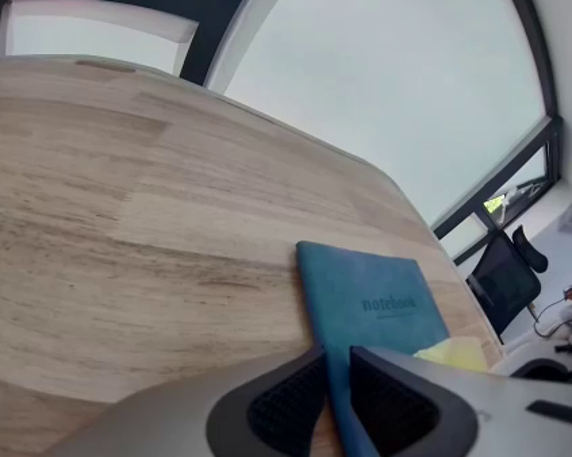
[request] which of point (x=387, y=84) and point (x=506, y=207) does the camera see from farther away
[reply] point (x=506, y=207)
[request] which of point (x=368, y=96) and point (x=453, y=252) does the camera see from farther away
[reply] point (x=453, y=252)
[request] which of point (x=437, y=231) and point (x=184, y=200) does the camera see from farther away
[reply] point (x=437, y=231)
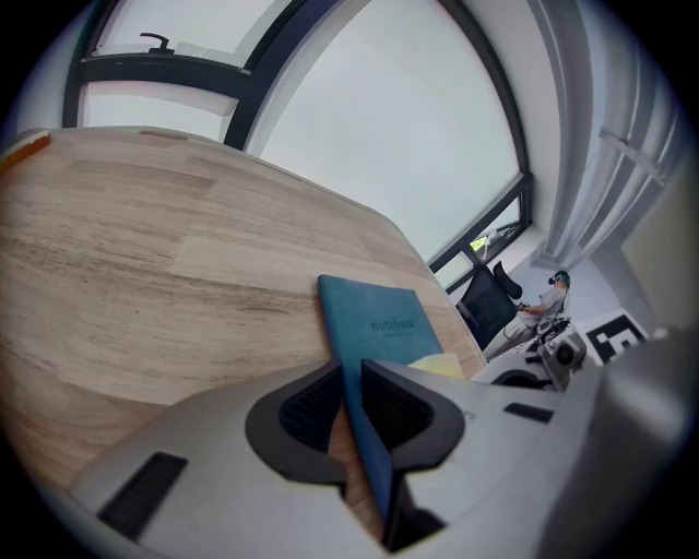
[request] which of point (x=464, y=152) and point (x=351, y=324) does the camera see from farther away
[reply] point (x=464, y=152)
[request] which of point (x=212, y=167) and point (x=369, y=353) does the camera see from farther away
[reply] point (x=212, y=167)
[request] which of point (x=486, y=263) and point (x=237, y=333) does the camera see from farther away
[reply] point (x=486, y=263)
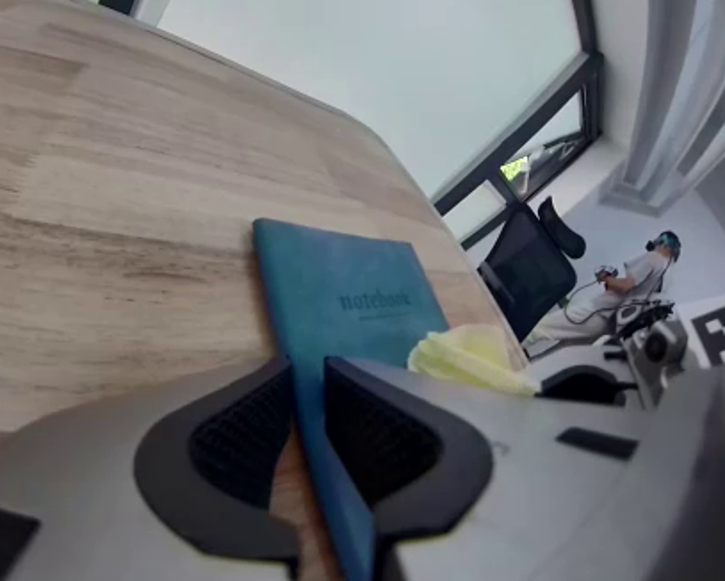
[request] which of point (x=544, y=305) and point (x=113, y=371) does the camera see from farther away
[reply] point (x=544, y=305)
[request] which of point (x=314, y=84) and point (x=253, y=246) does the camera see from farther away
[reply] point (x=314, y=84)
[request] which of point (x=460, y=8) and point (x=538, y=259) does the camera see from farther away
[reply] point (x=538, y=259)
